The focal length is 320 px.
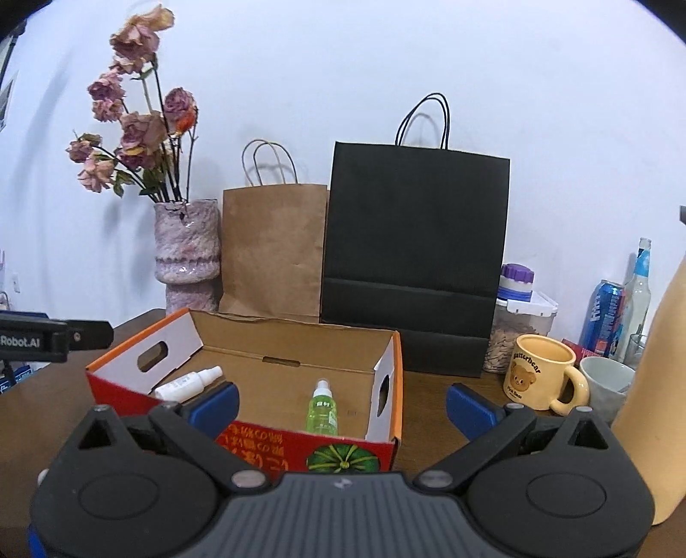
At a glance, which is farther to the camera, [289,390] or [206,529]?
[289,390]

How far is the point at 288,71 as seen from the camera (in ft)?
1.557

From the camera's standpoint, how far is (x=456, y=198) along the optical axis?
396mm

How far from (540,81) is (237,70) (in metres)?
0.590

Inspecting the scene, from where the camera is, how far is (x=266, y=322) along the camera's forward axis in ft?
1.501

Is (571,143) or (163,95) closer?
(571,143)

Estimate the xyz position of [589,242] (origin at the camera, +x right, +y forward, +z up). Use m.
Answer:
(0.461, 0.459, 0.126)

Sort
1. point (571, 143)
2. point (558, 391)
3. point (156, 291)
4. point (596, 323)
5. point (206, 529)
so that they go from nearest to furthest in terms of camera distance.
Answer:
point (206, 529) < point (558, 391) < point (571, 143) < point (596, 323) < point (156, 291)

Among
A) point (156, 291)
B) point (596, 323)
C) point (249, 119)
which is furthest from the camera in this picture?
point (156, 291)

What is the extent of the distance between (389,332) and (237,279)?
298mm

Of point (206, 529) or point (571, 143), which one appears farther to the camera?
point (571, 143)

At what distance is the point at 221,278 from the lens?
60.6 centimetres

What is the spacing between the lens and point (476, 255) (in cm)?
40.9

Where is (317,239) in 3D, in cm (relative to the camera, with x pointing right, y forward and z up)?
(-4.3, 50.8, 11.4)

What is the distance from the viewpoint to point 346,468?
0.235 m

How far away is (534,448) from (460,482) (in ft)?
0.131

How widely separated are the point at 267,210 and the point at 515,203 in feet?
1.405

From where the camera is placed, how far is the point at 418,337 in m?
0.458

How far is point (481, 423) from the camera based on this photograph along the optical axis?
100 mm

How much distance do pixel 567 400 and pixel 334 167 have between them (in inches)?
18.32

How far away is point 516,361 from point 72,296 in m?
1.229

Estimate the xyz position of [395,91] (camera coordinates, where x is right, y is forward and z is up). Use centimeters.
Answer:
(8.8, 45.6, 38.0)

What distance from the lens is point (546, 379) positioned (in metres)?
0.350
